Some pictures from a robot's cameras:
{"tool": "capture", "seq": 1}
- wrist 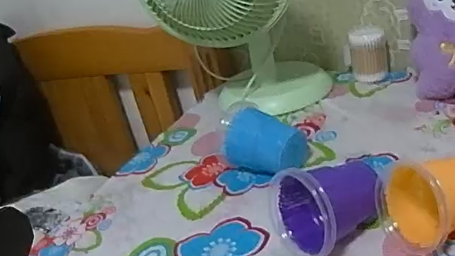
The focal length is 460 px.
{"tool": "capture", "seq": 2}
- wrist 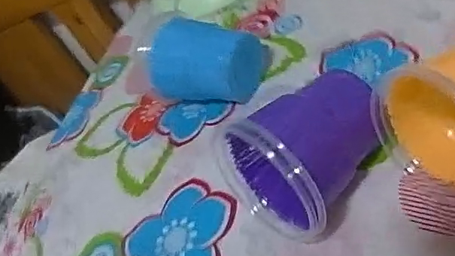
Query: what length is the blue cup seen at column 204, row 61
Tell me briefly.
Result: around 9.3 centimetres
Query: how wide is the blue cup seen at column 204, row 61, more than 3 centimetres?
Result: Yes.
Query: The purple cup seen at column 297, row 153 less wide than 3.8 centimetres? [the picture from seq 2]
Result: No.
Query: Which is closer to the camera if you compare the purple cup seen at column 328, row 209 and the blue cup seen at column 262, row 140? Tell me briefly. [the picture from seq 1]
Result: The purple cup, it seems.
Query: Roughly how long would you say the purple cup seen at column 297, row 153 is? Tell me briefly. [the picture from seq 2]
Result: I'd say 8.9 centimetres.
